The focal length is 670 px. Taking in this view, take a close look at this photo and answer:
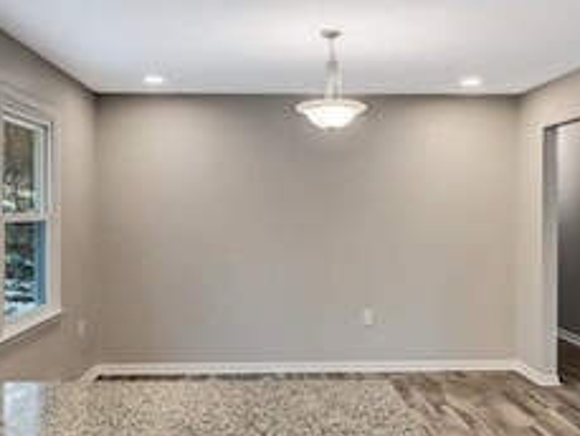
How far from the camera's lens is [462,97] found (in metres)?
5.72

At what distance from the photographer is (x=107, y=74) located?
4.80 m

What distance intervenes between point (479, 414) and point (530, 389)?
858mm

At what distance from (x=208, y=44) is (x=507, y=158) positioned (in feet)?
9.87

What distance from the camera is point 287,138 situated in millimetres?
5647

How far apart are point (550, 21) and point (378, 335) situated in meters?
3.09

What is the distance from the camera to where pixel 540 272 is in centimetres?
538

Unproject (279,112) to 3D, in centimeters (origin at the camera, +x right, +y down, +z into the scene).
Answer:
(-9, -89, 565)

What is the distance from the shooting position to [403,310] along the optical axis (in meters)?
5.73

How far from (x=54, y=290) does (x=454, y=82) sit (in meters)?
3.32

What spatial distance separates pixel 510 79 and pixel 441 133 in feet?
2.75

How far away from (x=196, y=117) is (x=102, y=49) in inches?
63.8

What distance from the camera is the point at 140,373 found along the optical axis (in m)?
5.61

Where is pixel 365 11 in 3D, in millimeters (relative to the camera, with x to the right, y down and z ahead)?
(369, -1006, 3261)

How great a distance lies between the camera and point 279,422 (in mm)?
1662

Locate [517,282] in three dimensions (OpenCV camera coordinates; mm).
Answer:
(1946, 550, 5743)

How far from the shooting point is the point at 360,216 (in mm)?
5697

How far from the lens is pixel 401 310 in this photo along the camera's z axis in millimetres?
5726
